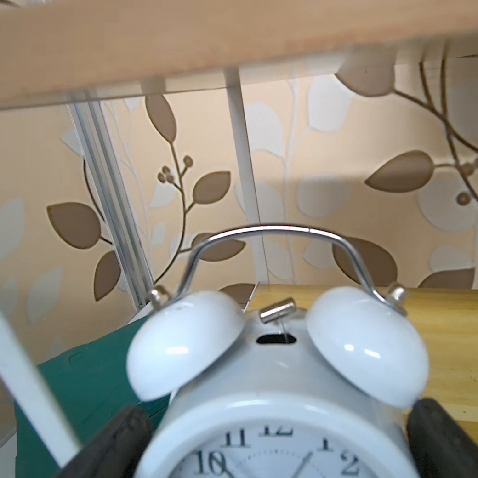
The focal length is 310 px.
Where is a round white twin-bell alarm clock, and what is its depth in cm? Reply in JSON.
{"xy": [215, 473], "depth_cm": 6.7}
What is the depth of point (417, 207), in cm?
42.7
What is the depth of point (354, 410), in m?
0.06
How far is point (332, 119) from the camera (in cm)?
41.0
